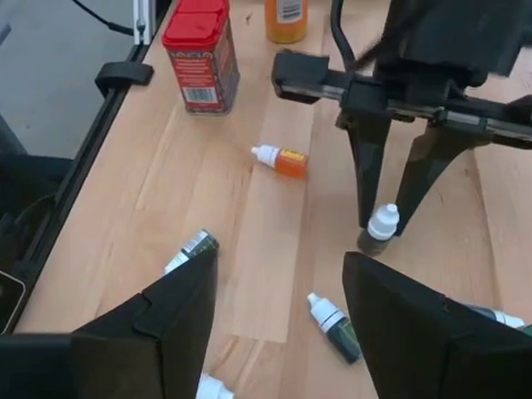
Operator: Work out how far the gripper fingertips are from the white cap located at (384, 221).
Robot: Roughly 13.7 centimeters.
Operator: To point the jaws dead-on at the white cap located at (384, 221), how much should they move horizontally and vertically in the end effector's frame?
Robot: It's 7.0 centimeters right and 3.5 centimeters down.
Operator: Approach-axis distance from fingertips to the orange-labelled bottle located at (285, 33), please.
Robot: 32.7 centimeters in the pointing direction.
